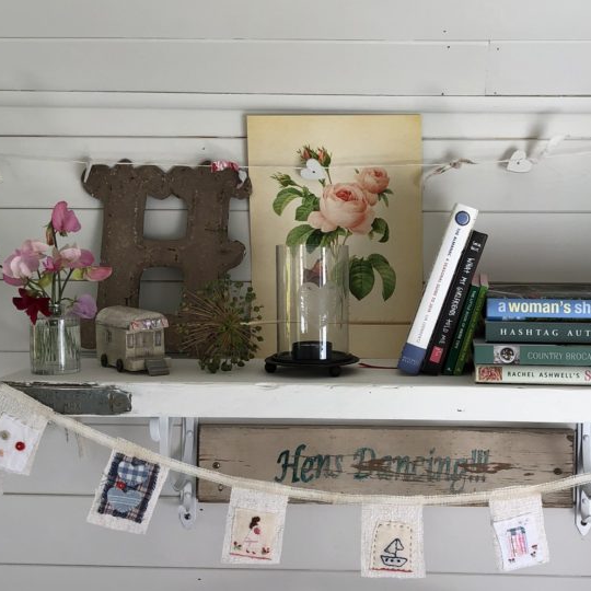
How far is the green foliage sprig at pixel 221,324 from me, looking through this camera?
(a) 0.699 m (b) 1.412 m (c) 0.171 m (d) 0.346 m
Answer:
b
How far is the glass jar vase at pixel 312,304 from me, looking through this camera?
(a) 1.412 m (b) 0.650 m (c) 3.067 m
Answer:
a
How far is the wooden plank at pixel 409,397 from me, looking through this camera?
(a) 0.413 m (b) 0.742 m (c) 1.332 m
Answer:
c
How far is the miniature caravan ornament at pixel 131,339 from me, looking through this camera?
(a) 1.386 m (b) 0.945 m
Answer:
a
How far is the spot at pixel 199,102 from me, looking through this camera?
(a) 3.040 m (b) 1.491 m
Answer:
b
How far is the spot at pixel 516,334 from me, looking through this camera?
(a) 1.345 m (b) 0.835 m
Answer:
a
